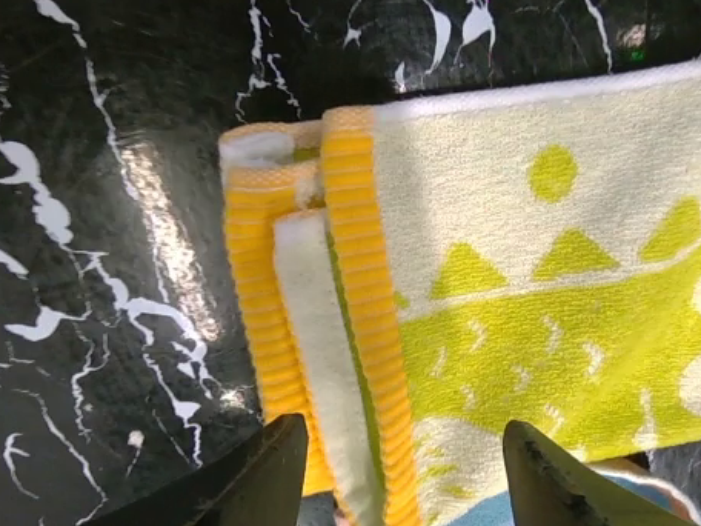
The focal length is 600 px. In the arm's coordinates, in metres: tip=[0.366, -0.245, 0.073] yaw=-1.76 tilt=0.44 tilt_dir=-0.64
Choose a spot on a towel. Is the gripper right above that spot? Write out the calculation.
Towel: pixel (634, 262)
Where the gripper would land: (389, 384)
Gap right in the picture ≈ 0.076 m
Gap up in the picture ≈ 0.029 m
Picture right, in the arm's axes = (cos(yaw), sin(yaw)) = (cos(-1.76), sin(-1.76)) = (-0.188, -0.982)
Picture up, in the arm's axes = (-sin(yaw), cos(yaw)) = (0.982, -0.188)
Move = gap right * picture right + gap up * picture up = 0.076 * (-0.188, -0.982) + 0.029 * (0.982, -0.188) = (0.014, -0.080) m
Target = tip + move = (0.366, -0.245) + (0.014, -0.080) = (0.380, -0.325) m
Length of the move = sqrt(0.014^2 + (-0.080)^2) = 0.081 m
Lined up (within 0.02 m)? 0.081 >= 0.02, so no
